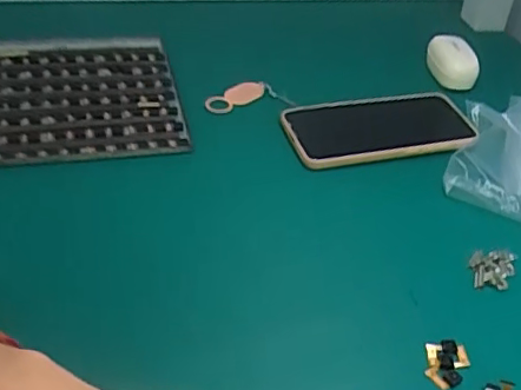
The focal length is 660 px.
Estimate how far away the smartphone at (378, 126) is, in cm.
56.8
